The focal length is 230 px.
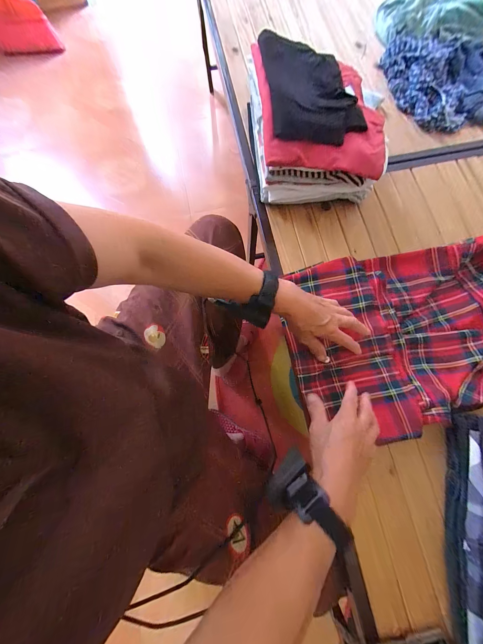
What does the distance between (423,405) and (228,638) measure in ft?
1.240

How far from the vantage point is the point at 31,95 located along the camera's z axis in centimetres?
110.8

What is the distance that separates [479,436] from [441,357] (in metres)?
0.129

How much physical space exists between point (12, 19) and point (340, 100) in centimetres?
180.8

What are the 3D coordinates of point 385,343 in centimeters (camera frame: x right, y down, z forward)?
(26.2, 4.0, 42.0)

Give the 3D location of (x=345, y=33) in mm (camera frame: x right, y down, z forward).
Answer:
(368, -1016, 816)

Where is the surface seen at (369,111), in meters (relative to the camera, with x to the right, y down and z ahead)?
(0.242, -0.396, 0.436)

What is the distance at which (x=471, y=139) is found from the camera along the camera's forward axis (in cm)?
55.1

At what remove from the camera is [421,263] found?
1.497ft

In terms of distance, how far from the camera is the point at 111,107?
1.138 metres

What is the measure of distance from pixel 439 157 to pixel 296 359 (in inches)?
23.56

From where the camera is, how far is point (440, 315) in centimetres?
43.8

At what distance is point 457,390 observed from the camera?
399mm

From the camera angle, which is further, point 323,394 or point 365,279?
point 365,279

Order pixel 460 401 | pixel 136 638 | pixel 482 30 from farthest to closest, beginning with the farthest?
pixel 482 30
pixel 460 401
pixel 136 638

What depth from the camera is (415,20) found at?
624 millimetres

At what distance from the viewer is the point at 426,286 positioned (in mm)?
450

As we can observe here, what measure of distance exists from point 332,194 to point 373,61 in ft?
1.680

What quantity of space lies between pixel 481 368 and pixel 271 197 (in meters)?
0.498

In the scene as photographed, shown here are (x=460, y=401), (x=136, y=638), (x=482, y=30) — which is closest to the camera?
(x=136, y=638)

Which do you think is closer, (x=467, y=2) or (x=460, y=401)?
(x=460, y=401)

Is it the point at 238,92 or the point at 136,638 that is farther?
the point at 238,92

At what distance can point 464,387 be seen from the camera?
39.9cm
